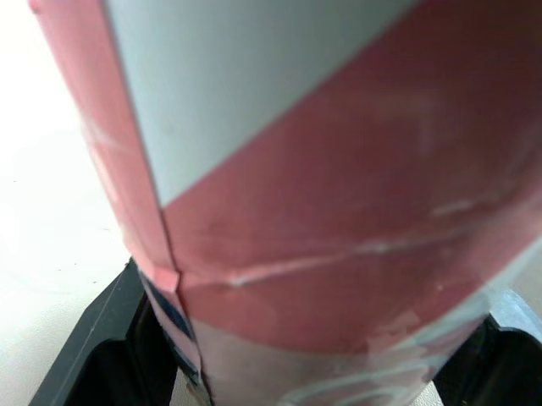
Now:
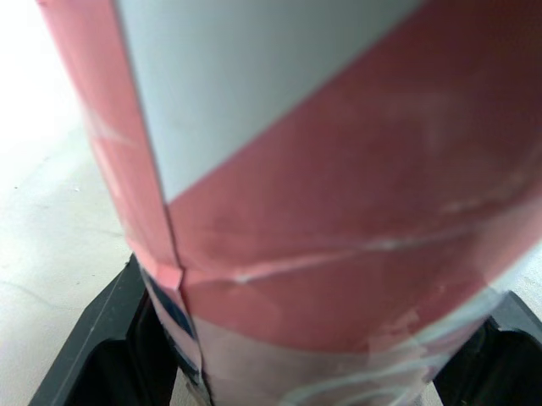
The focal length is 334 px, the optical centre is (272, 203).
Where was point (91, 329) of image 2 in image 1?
on the gripper
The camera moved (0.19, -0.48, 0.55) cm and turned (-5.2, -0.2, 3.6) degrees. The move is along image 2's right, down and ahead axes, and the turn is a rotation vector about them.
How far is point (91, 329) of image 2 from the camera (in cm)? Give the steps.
In image 1: it moves with the camera, so can't triangulate
Estimated depth ≈ 6.0 cm
